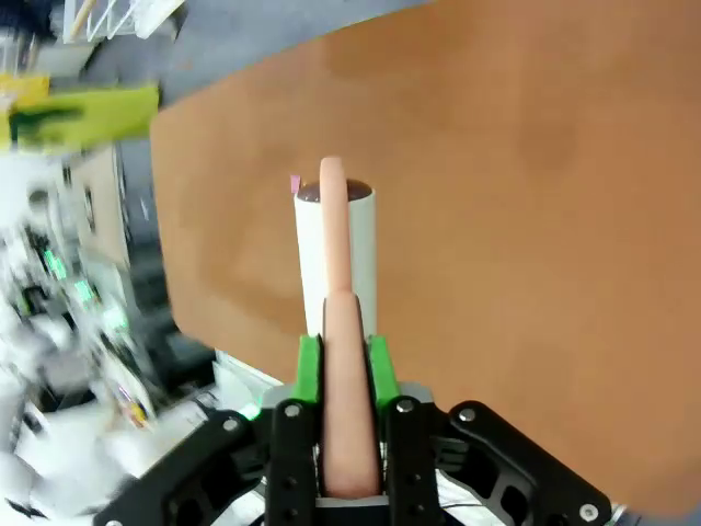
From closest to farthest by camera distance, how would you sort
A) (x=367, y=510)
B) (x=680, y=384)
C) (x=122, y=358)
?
(x=367, y=510)
(x=680, y=384)
(x=122, y=358)

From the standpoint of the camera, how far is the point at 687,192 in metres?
0.262

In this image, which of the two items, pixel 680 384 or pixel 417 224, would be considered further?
pixel 417 224

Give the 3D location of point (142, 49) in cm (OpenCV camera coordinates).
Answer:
(-169.3, -179.8, 254.9)

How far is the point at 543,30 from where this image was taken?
1.019ft

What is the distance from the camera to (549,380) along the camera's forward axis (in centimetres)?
39.2

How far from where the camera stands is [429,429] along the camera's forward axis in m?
0.118

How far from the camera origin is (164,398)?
1932 mm

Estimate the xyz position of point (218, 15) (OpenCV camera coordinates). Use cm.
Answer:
(-75.0, -144.1, 182.3)

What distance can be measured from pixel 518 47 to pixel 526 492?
0.399 metres

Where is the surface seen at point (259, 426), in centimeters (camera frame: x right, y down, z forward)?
(-3.0, 5.0, 11.9)

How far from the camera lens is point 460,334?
1.510 feet

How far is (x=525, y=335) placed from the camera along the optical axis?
405mm

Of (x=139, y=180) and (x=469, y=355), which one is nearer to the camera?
(x=469, y=355)

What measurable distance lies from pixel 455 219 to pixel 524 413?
243mm

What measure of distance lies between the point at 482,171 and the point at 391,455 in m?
0.361

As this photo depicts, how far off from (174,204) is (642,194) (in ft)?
3.071

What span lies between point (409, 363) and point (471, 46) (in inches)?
15.79

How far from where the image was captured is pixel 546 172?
1.163 feet

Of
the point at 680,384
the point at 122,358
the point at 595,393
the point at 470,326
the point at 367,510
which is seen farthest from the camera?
the point at 122,358

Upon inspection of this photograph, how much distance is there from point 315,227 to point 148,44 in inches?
129.56

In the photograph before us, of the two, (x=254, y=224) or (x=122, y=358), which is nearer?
(x=254, y=224)

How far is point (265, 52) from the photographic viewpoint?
5.366 ft
